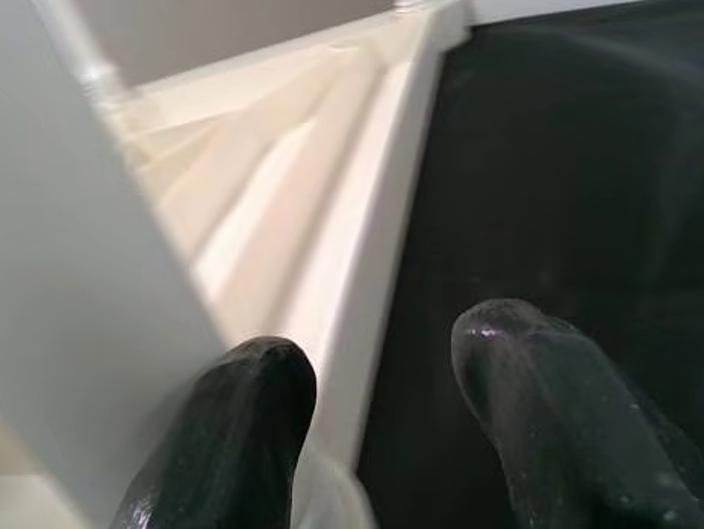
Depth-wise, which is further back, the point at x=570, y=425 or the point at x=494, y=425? The point at x=494, y=425
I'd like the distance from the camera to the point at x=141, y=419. 8.2 cm
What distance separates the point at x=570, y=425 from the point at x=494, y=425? 2.5 cm
